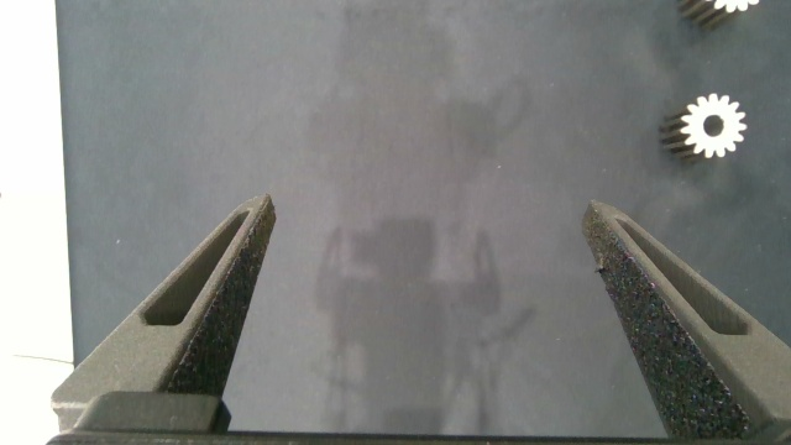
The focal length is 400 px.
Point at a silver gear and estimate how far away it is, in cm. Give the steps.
Pixel: (701, 130)
Endpoints: (701, 96), (705, 156)
Size in the image = sqrt((705 - 701)^2 + (156 - 96)^2) = 60 px
Physical size ≈ 4.0 cm
Depth = focal length * physical size / size in the image = 400 * 4.0 / 60 = 26.7 cm
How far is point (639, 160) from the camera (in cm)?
29.0
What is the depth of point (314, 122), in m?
0.293
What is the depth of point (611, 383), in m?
0.295
